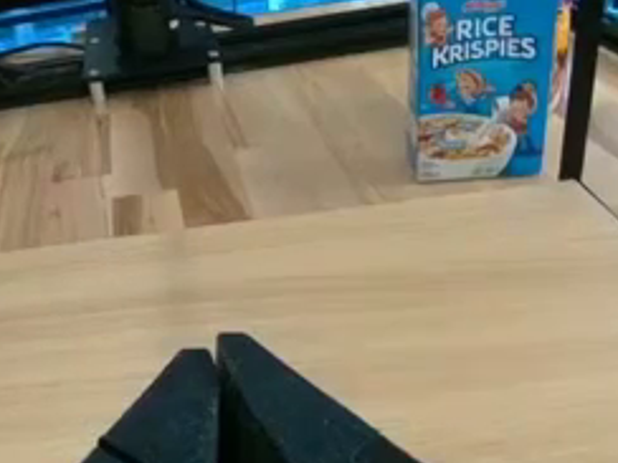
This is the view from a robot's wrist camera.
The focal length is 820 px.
nearer of the point at (89, 395) and the point at (441, 165): the point at (89, 395)
nearer of the point at (3, 82) and the point at (125, 428): the point at (125, 428)
nearer of the point at (262, 352) and the point at (588, 449): the point at (262, 352)
lens-to-point at (343, 401) distance: 292 mm
